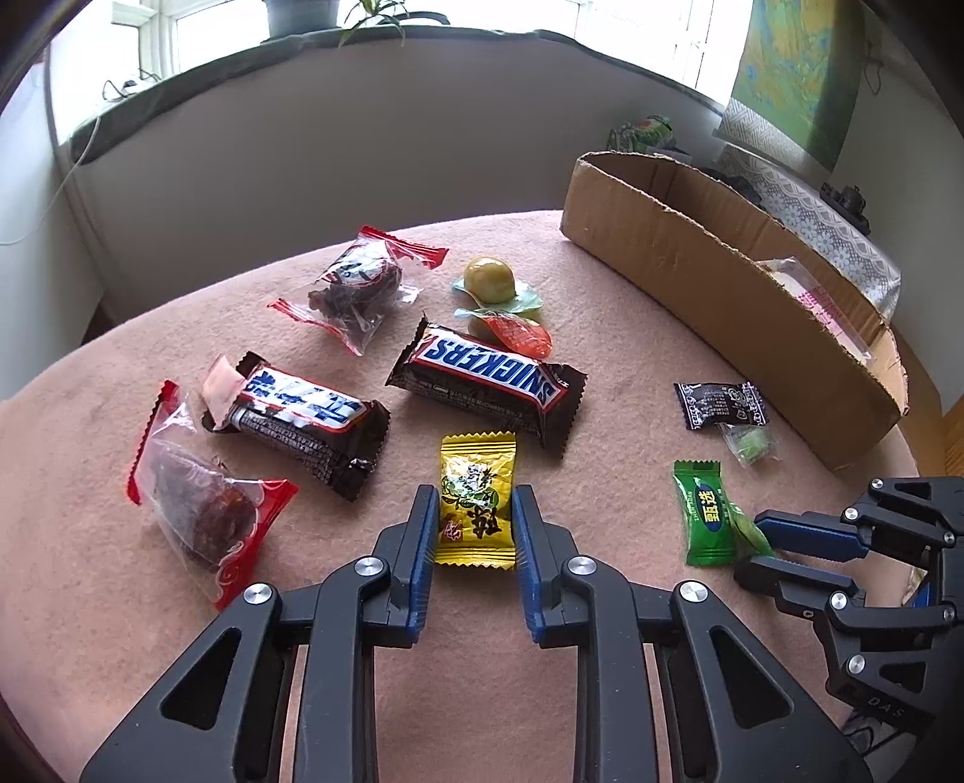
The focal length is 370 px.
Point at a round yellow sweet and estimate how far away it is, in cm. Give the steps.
Location: (490, 281)
Edges: (464, 280), (514, 280)
Size in the image = 514 - 464 = 50 px
True size ≈ 2.7 cm
Distance from the camera = focal length * true size / size in the image = 370 * 2.7 / 50 = 20.0 cm
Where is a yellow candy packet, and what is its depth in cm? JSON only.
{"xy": [476, 463], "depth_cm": 12.6}
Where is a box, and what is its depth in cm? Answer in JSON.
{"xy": [651, 215], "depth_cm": 17.4}
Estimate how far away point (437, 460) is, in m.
0.139
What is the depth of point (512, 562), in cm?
10.7
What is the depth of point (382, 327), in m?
0.178
